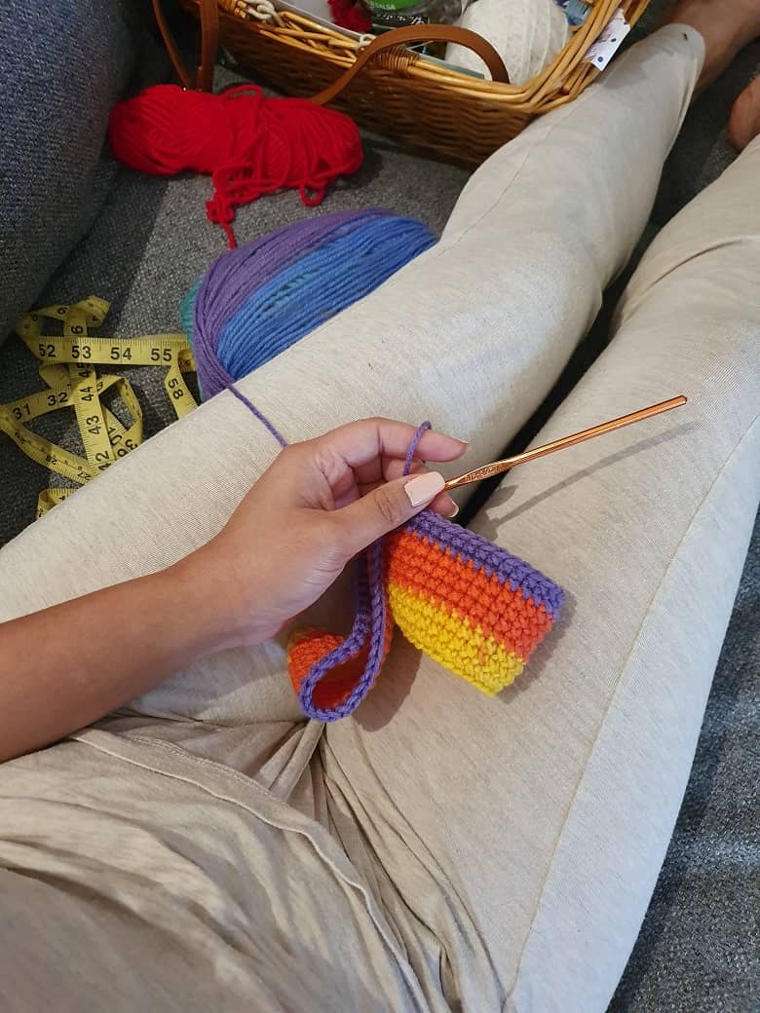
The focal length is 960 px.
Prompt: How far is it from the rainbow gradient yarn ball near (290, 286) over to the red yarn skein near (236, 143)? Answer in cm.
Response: 16.1

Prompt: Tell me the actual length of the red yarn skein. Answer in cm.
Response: 18.1

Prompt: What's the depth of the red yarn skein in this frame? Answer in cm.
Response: 68.1

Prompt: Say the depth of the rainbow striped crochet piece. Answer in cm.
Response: 42.9

